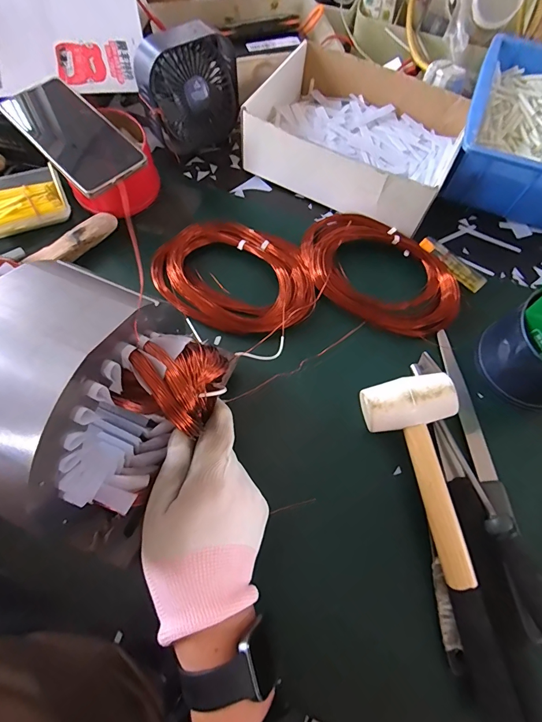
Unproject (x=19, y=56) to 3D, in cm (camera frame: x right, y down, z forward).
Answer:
(-30.2, -36.6, 45.1)

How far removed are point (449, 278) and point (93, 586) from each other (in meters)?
0.53

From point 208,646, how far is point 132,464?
0.400 ft

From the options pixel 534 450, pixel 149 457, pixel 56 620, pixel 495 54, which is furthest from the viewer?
pixel 495 54

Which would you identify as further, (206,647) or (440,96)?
(440,96)

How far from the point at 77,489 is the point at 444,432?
12.42 inches

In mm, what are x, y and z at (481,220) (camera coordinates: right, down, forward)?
(271, -182, 485)

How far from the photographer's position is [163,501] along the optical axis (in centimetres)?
24.3

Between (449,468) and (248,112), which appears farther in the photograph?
(248,112)

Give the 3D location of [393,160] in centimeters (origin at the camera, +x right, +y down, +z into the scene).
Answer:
(15.2, -24.8, 46.5)

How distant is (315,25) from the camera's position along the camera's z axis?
1.803 ft

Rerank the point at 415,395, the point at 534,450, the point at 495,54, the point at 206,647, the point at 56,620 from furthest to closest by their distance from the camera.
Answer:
1. the point at 495,54
2. the point at 56,620
3. the point at 534,450
4. the point at 415,395
5. the point at 206,647

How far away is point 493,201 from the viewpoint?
1.538ft

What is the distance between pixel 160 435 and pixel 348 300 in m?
0.25

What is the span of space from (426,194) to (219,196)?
0.25 metres

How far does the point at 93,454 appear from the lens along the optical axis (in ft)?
0.70

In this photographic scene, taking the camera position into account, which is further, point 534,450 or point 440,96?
point 440,96

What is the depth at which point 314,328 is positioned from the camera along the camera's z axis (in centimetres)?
40.0

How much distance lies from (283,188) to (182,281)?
19.2 cm

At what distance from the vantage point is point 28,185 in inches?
17.66

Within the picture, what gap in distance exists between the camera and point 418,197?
1.349 feet

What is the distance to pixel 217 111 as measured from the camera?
0.51m

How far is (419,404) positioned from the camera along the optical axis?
12.90 inches
